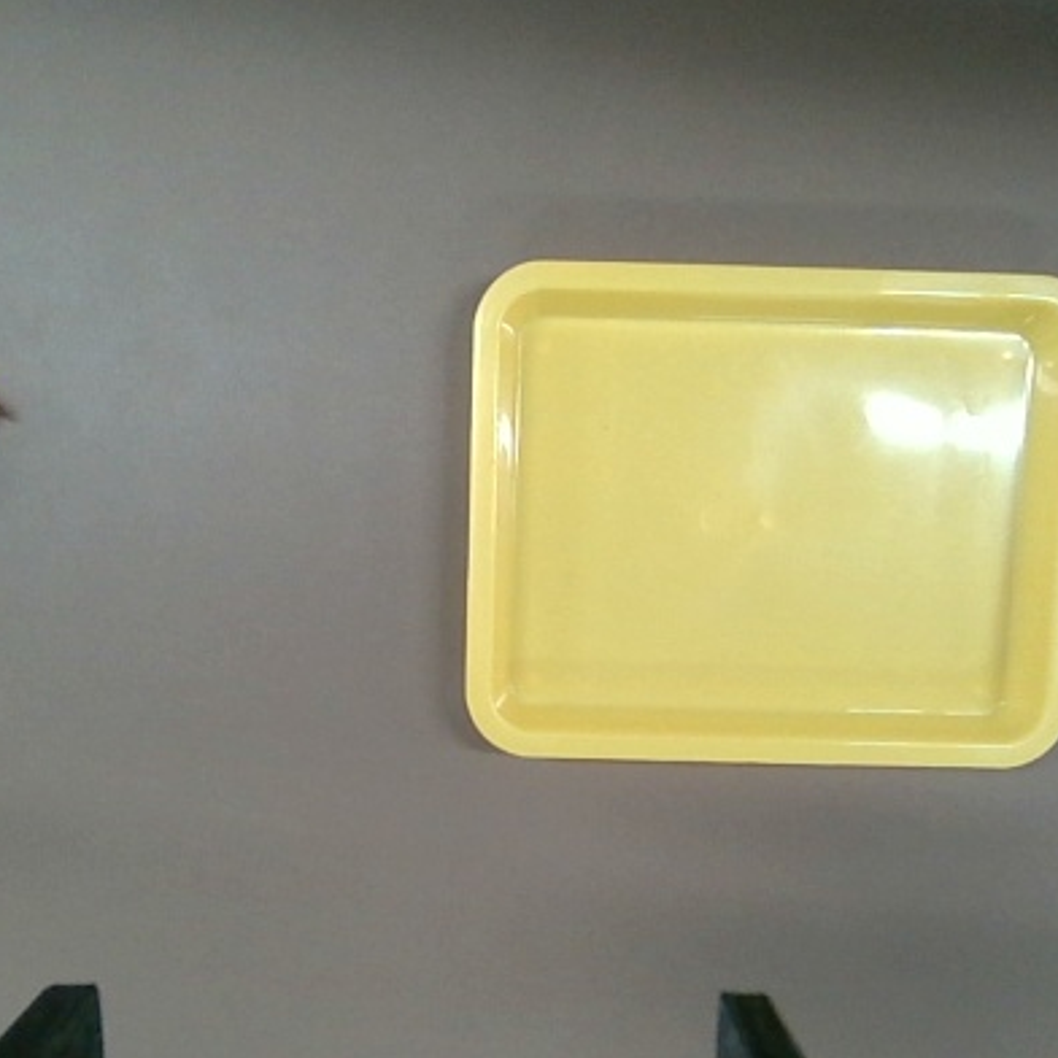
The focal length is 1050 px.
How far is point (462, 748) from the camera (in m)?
0.601
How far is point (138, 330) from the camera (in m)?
0.578
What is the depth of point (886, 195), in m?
0.567
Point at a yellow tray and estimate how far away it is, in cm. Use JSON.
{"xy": [781, 500], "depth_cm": 58.5}
